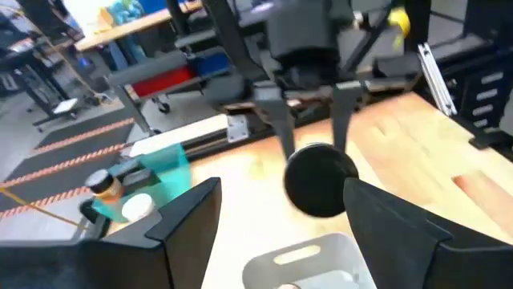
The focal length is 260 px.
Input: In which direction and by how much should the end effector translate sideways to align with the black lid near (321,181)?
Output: 0.034m right.
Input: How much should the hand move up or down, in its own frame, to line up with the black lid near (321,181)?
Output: 0.030m down.
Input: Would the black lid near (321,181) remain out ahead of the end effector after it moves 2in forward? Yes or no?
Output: yes
